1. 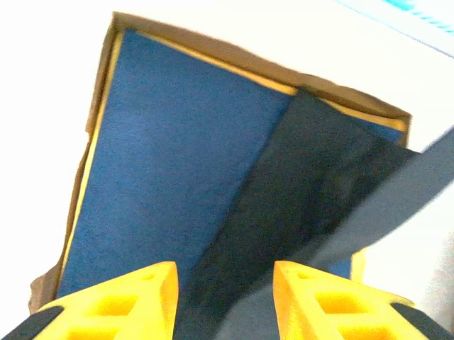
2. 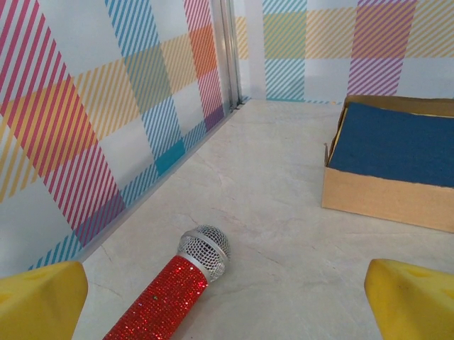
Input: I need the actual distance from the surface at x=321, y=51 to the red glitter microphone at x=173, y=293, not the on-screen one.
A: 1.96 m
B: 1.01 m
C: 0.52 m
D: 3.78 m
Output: C
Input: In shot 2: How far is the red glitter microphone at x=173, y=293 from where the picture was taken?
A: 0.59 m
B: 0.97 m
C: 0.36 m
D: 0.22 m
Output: D
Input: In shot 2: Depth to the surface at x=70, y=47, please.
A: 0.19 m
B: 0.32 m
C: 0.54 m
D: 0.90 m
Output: B
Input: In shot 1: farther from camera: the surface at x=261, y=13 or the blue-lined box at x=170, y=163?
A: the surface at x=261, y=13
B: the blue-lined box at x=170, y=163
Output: A
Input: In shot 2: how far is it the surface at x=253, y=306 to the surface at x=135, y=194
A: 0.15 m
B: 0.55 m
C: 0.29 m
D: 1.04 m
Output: C
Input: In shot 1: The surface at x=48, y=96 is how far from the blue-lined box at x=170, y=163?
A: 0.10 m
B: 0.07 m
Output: A
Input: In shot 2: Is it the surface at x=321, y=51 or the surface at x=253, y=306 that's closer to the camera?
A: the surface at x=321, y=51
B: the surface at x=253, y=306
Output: B
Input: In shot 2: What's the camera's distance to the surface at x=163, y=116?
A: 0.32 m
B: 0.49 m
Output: B
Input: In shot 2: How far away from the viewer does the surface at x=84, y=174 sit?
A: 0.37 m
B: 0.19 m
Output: A
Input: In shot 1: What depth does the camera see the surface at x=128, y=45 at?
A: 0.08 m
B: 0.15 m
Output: B
